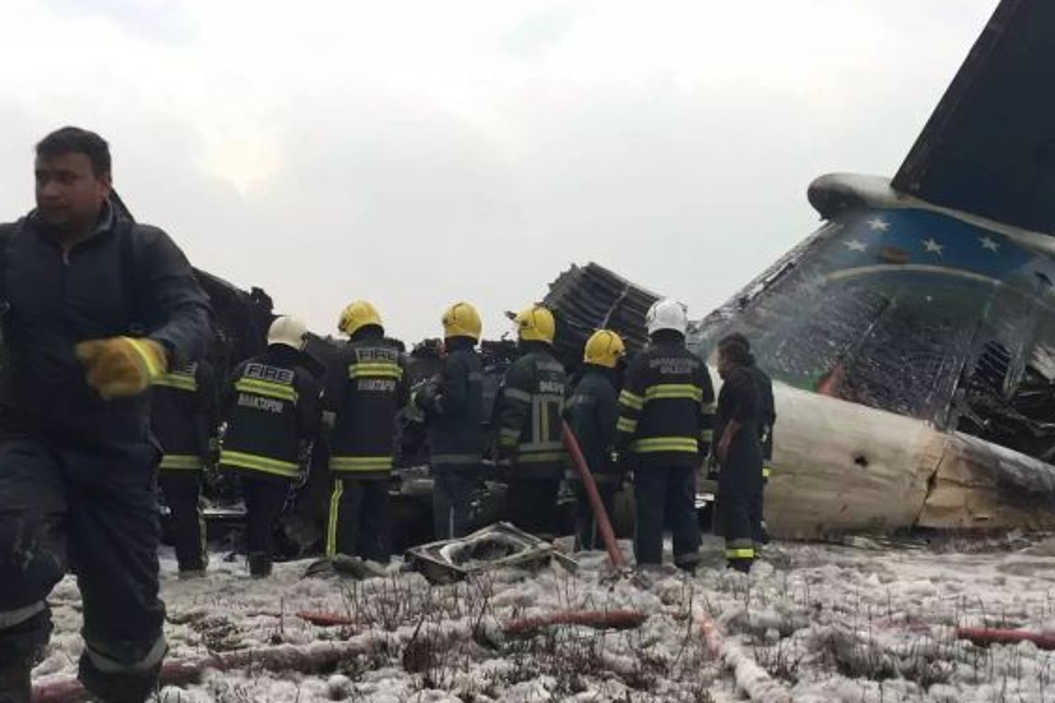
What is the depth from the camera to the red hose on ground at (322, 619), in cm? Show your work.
Edges: (295, 614), (356, 621)
Actual size parallel to the image plane ≈ 24.7 cm
Size in pixels = √((356 - 295)² + (621 - 614)²) = 61 px
Focal length ≈ 1320 px
Distance from the camera = focal length · actual size / size in pixels = 1320 · 24.7 / 61 = 534.5 cm
